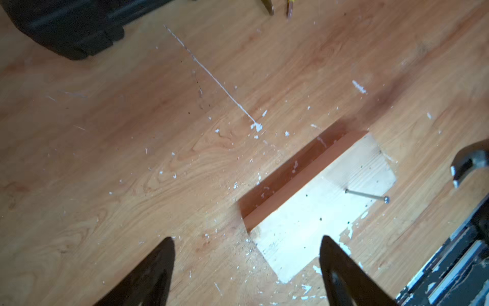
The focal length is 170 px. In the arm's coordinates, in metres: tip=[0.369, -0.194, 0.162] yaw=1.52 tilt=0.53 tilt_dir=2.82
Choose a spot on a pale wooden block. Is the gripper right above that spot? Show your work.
Pale wooden block: at (286, 226)
Spot straight below the gripper: (231, 191)
Gap right in the image ≈ 0.065 m
Gap up in the image ≈ -0.035 m
Image right, in the arm's axes = (cos(yaw), sin(yaw)) = (cos(1.52), sin(1.52)) = (0.051, 0.999)
Image up, in the arm's axes = (-sin(yaw), cos(yaw)) = (-0.999, 0.051)
Move = gap right × image right + gap up × image up = 0.065 × (0.051, 0.999) + (-0.035) × (-0.999, 0.051) = (0.038, 0.063) m
Target = tip + move = (0.369, -0.194) + (0.038, 0.063) = (0.407, -0.131) m
Length of the move = √(0.038² + 0.063²) = 0.074 m
Lined up (within 0.02 m)? 0.074 ≥ 0.02, so no
